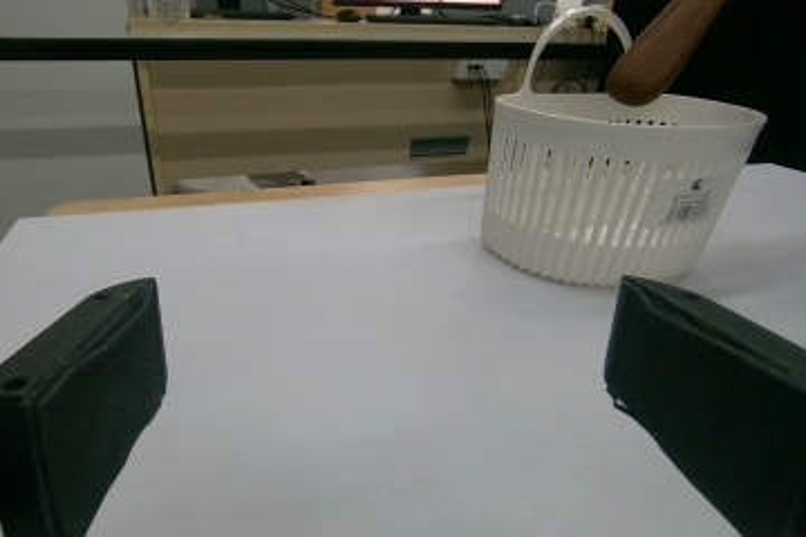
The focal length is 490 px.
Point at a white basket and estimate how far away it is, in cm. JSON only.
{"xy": [612, 173], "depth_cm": 26.5}
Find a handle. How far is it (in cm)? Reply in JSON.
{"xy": [556, 25], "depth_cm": 32.8}
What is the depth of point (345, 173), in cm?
153.2
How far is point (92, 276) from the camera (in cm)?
30.3
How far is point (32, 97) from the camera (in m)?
1.182
